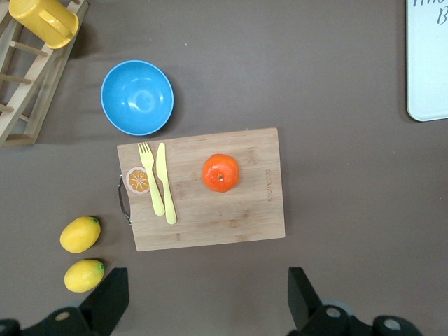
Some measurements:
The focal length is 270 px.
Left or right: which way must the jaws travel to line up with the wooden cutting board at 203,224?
left
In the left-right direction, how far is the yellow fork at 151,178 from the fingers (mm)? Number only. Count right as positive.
-144
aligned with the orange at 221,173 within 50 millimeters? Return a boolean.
true
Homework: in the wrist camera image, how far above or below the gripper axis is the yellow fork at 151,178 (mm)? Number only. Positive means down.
-13
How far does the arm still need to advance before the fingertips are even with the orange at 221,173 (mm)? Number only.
342
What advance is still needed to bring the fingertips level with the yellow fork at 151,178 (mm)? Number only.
397
